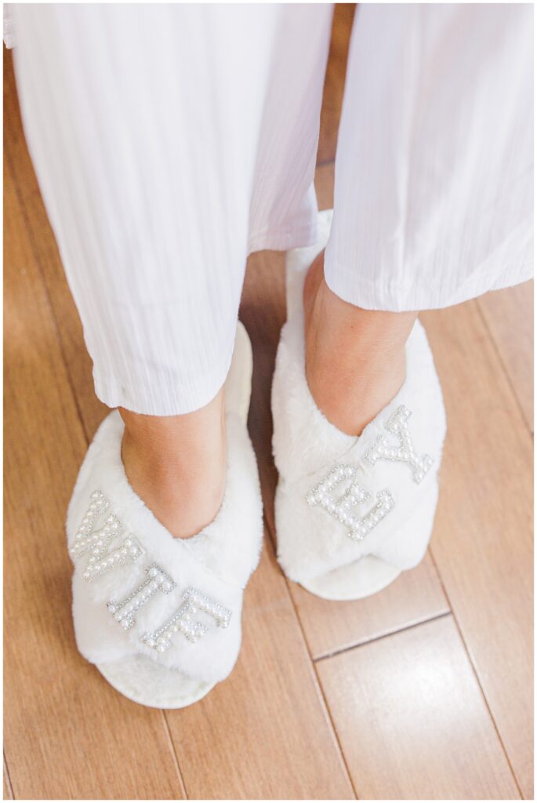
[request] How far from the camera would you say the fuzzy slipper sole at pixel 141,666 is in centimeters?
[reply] Its depth is about 64.5 centimeters.
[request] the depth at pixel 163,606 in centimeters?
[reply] That's 59.1 centimeters.
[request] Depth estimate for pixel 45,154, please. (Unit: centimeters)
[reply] Somewhere near 40.7 centimeters.
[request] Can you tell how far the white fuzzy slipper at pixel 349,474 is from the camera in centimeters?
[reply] 61.3 centimeters from the camera.
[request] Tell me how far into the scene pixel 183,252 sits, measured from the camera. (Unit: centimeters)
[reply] About 43.7 centimeters from the camera.
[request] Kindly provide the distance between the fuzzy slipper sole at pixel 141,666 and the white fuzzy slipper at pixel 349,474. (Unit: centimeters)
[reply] Estimated: 17.7 centimeters.
